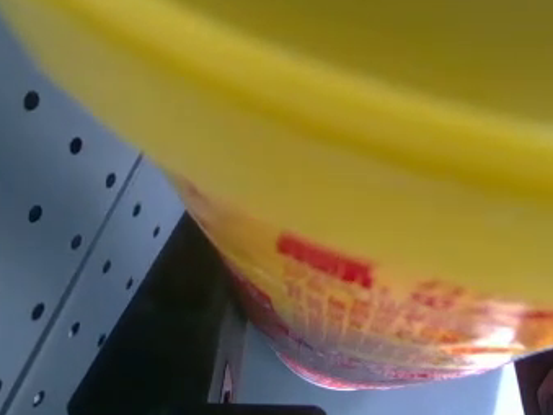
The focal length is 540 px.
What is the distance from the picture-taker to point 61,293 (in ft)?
0.684

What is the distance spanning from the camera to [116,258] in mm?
236

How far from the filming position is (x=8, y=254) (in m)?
0.181

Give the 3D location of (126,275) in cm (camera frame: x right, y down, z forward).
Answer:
(-6.5, 3.0, 24.6)

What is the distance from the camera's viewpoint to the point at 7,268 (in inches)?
7.14

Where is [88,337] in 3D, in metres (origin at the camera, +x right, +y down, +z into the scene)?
(-0.075, 0.053, 0.229)

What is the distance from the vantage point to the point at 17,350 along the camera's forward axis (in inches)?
7.57

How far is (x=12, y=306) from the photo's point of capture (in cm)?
18.7

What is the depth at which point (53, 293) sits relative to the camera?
0.205 metres

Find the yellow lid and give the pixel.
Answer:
[460, 61]

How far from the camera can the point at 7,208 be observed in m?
0.176
